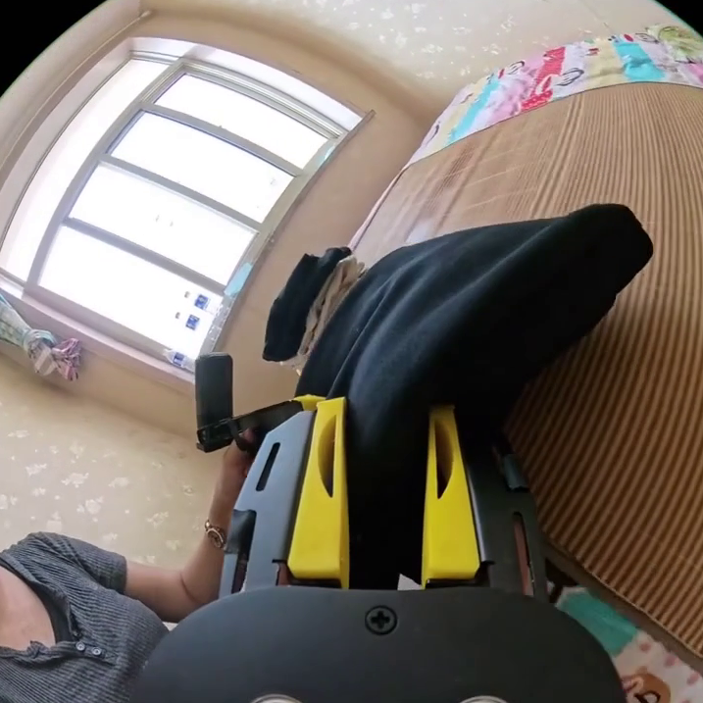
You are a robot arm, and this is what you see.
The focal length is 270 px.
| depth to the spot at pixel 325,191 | 5.5 ft |
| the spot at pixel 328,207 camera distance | 5.6 ft |
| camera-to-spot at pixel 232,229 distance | 5.8 ft |
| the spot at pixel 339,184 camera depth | 5.5 ft |
